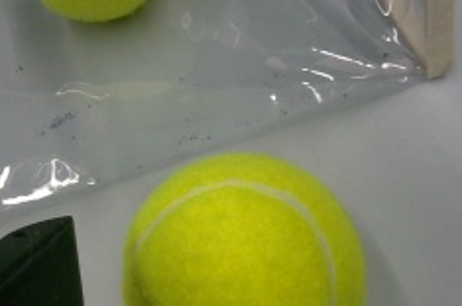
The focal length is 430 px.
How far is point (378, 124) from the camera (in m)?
0.172
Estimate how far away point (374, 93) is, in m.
0.177
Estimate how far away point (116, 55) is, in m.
0.191
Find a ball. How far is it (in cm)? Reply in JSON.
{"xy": [244, 273], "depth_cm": 8.9}
